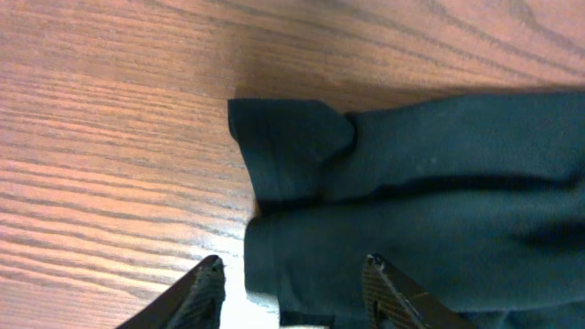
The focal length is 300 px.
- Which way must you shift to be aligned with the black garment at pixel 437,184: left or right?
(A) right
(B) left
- A
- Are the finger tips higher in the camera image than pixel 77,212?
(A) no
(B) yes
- A
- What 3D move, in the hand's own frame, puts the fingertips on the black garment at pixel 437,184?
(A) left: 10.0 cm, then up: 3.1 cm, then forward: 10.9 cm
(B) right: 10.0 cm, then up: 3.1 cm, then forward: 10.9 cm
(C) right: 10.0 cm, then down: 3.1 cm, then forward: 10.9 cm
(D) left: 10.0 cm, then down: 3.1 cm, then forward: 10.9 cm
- C
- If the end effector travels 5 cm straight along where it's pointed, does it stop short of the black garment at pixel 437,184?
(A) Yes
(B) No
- A
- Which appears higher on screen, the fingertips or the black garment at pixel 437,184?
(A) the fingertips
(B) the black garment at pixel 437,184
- B
